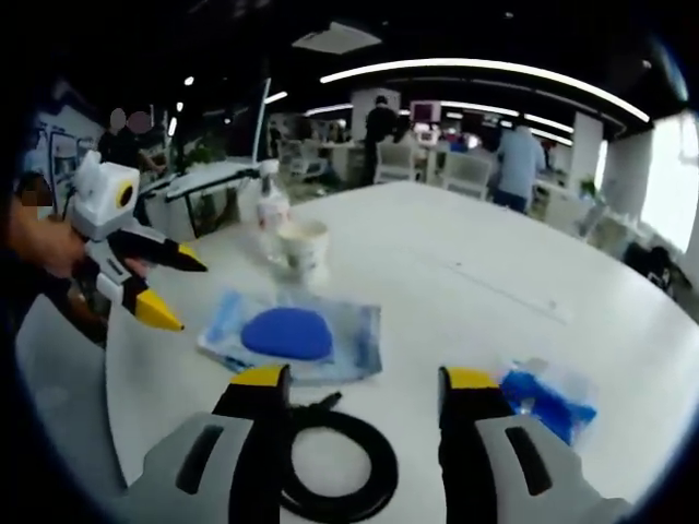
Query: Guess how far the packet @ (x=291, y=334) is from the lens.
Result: Around 24.6 cm.
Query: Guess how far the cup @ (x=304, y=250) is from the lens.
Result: Around 30.3 cm.
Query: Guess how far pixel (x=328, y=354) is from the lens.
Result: Around 22.8 cm.
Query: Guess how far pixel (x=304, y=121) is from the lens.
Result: Around 460.4 cm.
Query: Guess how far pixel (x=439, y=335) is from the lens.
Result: Around 26.0 cm.
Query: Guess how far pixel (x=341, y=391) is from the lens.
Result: Around 20.0 cm.
